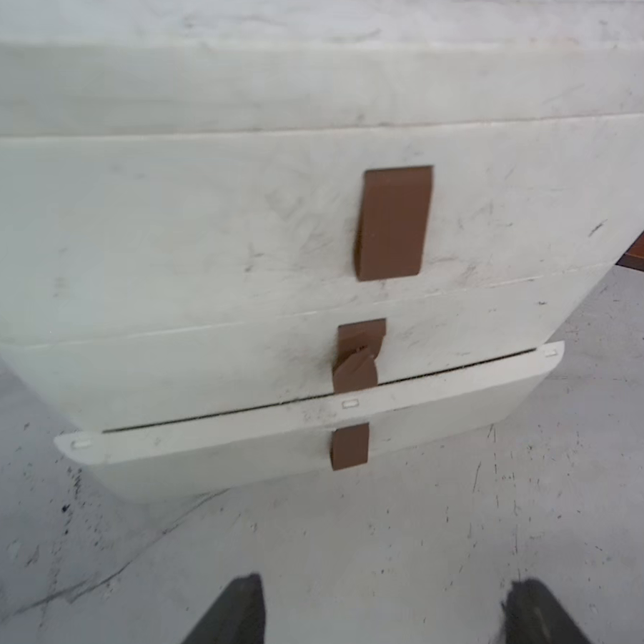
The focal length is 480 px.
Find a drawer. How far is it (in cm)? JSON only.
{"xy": [151, 462], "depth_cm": 22.5}
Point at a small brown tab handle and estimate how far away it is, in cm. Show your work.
Position in the image: (394, 216)
Endpoints: (359, 219), (426, 227)
Size in the image = √((426 - 359)² + (227 - 219)²) = 67 px
Actual size ≈ 2.1 cm
Distance from the camera = focal length · actual size / size in the image = 480 · 2.1 / 67 = 15.0 cm
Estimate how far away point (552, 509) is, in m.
0.318
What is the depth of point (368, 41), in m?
0.105
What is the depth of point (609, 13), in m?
0.127
